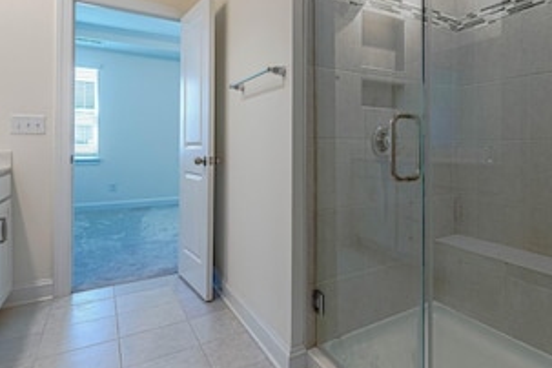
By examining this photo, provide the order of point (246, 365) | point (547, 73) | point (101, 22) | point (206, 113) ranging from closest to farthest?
point (547, 73) → point (246, 365) → point (206, 113) → point (101, 22)

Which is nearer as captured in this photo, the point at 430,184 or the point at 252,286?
the point at 430,184

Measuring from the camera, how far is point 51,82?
2697 mm

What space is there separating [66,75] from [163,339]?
5.54 ft

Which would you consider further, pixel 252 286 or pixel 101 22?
pixel 101 22

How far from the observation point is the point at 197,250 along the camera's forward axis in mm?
2669

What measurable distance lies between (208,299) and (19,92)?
1.64 meters

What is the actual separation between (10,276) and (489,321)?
101 inches

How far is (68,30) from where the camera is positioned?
266 cm

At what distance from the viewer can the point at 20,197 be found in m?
2.73

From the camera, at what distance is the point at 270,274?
1.85 metres

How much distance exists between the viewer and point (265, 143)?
1.86 metres

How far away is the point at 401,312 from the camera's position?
56.0 inches

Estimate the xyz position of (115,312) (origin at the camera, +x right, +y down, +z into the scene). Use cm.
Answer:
(-78, 68, 251)

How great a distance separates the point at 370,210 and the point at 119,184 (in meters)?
6.04

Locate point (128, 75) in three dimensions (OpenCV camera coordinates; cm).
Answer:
(-210, -179, 670)

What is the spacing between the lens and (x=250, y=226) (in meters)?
2.09

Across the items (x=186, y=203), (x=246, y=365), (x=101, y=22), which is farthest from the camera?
(x=101, y=22)

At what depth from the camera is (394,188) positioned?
1.43m

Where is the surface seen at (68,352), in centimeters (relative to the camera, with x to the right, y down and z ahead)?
(-84, 72, 211)

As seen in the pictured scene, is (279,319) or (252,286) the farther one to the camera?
(252,286)

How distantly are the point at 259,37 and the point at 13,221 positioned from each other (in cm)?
182

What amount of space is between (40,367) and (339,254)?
52.2 inches
